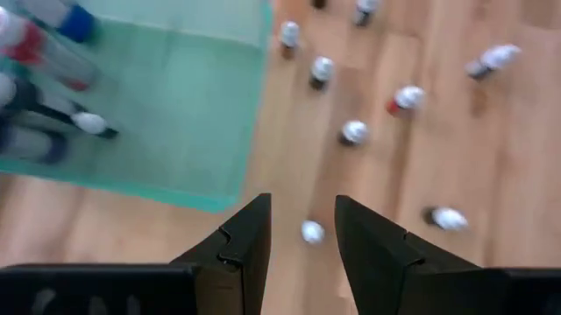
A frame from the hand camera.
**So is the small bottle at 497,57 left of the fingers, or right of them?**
Hmm, right.

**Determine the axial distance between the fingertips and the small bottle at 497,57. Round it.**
About 19 centimeters, forward only.

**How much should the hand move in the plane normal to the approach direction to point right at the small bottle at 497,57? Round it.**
Go 19 centimeters to the right and 6 centimeters up.

